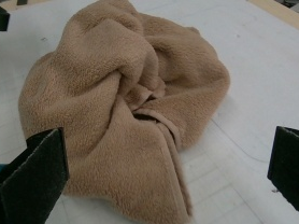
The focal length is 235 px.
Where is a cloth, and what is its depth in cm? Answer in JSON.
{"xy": [124, 102], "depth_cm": 20.5}
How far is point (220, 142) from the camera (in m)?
0.233
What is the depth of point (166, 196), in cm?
18.1
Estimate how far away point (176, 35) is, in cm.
24.5
